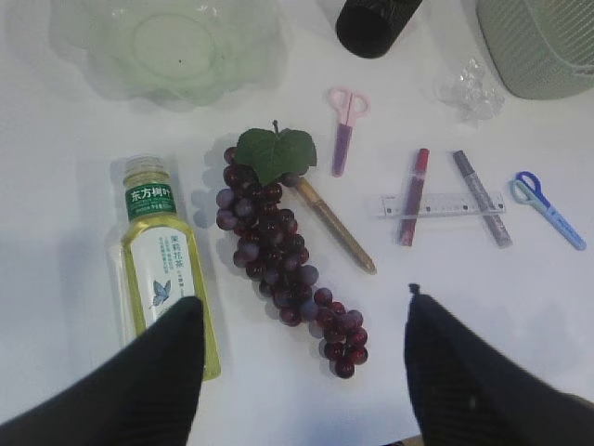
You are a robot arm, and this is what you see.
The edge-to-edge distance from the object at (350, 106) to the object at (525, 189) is 20.7 cm.
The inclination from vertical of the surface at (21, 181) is 90°.
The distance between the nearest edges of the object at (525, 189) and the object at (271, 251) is 28.5 cm.
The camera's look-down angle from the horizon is 65°.
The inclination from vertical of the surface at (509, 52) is 9°.
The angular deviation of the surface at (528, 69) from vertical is 6°.
